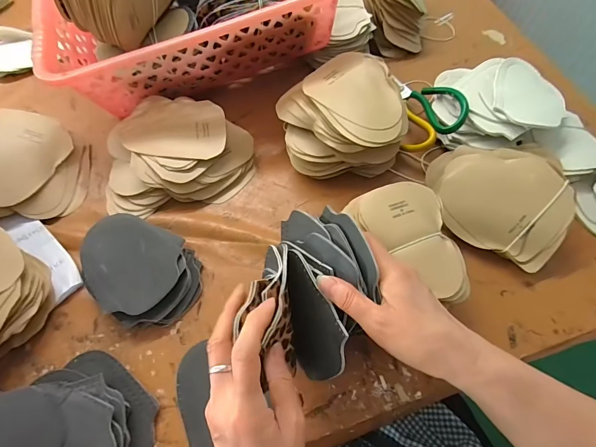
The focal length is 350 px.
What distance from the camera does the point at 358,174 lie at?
1.575 feet

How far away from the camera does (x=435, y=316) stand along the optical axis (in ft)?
0.901

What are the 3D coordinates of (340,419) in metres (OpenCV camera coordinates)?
(0.043, 0.197, 0.353)

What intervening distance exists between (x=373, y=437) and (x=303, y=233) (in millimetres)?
289

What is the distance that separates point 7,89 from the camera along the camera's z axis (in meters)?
0.555

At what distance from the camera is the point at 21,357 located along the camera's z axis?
38.0 cm

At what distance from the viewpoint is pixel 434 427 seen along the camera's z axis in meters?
0.437

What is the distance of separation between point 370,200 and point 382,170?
115 millimetres

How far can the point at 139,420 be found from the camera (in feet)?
1.140

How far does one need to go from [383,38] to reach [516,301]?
44.7 centimetres

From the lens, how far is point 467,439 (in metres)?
0.423

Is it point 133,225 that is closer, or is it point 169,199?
point 133,225

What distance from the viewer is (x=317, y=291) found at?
31.4 cm

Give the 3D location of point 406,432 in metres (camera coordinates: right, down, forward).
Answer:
(0.131, 0.254, 0.428)

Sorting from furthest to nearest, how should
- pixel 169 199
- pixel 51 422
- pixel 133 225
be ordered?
1. pixel 169 199
2. pixel 133 225
3. pixel 51 422

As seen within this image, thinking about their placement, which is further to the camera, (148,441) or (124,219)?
(124,219)

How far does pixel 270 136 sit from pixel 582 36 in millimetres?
1250

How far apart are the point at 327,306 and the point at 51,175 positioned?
0.403m

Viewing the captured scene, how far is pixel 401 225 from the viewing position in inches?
14.60

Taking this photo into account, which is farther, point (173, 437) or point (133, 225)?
point (133, 225)

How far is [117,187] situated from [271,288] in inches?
11.36

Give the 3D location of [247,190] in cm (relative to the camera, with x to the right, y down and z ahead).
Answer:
(-6.9, -4.5, 47.9)

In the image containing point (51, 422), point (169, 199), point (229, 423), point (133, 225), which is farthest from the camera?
point (169, 199)
